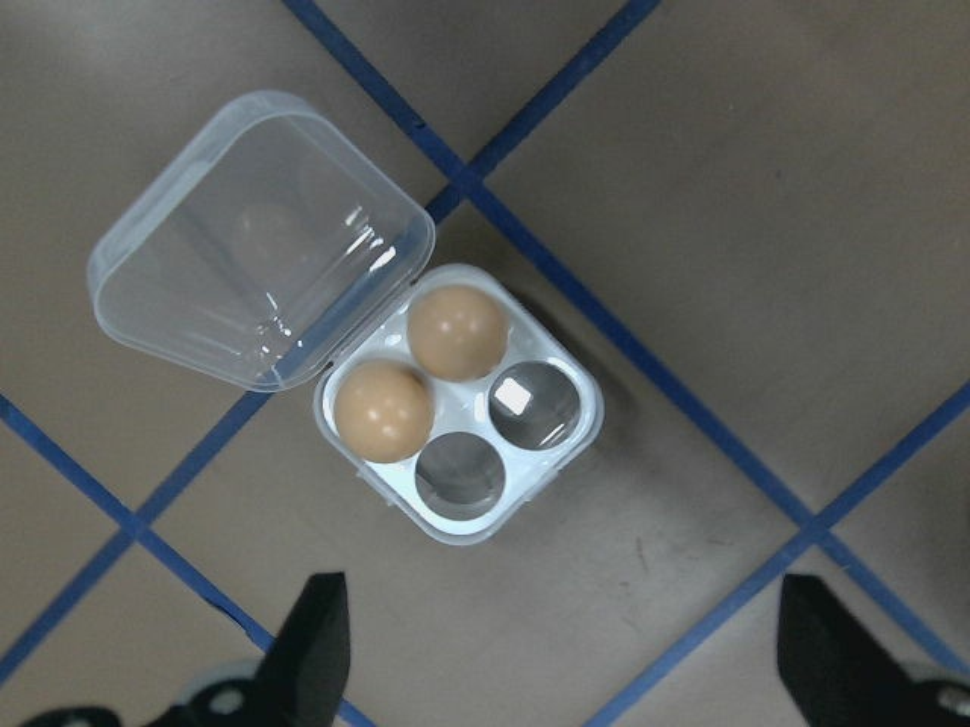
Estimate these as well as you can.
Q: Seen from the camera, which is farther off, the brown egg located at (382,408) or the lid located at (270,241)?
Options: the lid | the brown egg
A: the lid
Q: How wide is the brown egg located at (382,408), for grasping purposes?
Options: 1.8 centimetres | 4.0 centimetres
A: 4.0 centimetres
